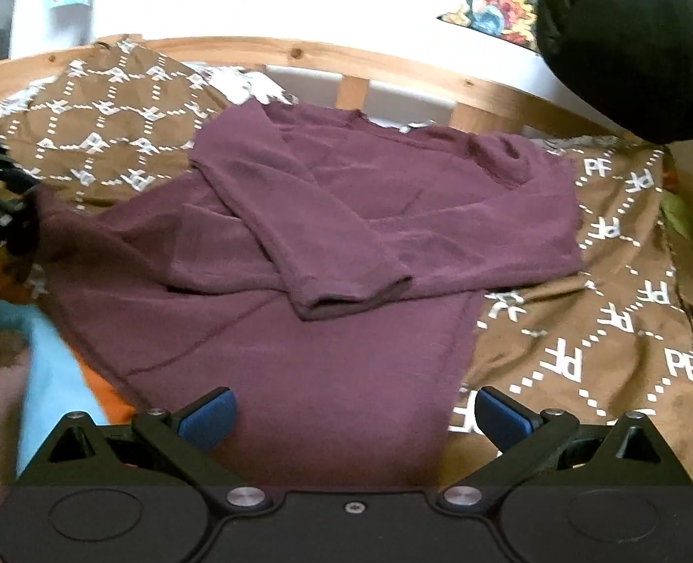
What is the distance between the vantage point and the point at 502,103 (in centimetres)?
51.2

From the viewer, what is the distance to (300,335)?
0.223 meters

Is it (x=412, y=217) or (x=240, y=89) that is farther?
(x=240, y=89)

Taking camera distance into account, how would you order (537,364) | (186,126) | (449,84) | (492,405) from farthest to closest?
(449,84), (186,126), (537,364), (492,405)

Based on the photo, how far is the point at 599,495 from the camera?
0.045 metres

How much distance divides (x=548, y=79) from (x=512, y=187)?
36.4cm

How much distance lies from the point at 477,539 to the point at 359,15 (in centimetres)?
72.2

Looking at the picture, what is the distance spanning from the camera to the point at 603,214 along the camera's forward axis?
30.8 cm

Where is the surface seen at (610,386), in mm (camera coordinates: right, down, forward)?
(172, 67, 190)

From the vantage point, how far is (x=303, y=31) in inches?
22.65

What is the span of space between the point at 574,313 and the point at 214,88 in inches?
22.13

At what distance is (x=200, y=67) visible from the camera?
20.98 inches

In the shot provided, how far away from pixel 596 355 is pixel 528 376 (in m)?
0.062

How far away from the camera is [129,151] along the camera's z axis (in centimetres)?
38.4

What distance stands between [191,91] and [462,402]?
54.7 cm

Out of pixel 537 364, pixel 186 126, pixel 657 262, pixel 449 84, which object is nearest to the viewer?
pixel 537 364

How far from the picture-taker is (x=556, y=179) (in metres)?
0.331

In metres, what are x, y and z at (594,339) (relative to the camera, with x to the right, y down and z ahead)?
(0.175, 0.039, 0.217)

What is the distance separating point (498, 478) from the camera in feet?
0.192

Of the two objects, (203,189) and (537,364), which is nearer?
(537,364)

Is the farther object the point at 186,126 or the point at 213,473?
the point at 186,126

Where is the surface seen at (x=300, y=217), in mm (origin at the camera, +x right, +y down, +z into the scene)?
(-39, -54, 310)

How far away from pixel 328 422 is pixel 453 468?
6.9cm
